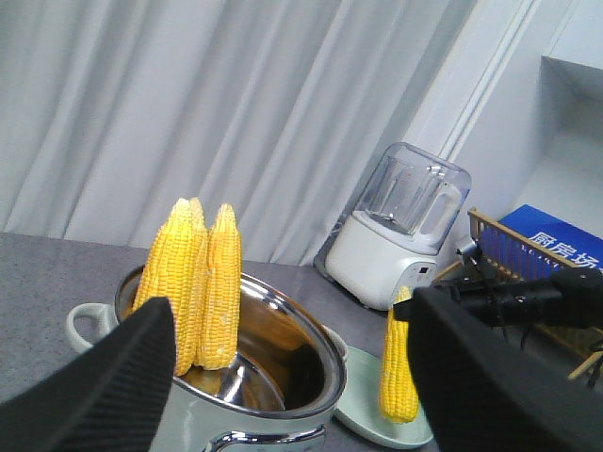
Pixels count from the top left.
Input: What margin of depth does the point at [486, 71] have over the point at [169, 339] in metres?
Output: 1.031m
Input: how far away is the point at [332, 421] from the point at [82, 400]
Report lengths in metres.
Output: 0.597m
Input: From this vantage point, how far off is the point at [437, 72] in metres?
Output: 1.073m
